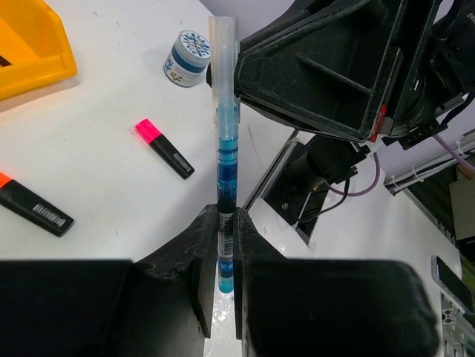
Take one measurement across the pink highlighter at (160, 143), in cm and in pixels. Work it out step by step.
Actual size ≈ 10.5 cm
Edge pixels: (139, 122), (191, 174)
Apparent size = √((191 - 139)² + (174 - 122)²) = 74 px
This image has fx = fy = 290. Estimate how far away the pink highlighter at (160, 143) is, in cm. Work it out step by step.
Depth = focal length × actual size / apparent size = 290 × 10.5 / 74 = 41.1 cm
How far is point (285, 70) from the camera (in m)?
0.12
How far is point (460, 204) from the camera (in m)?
3.33
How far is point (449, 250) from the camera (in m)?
0.81
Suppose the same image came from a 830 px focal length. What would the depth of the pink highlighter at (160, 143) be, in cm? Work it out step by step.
Depth = focal length × actual size / apparent size = 830 × 10.5 / 74 = 117.8 cm
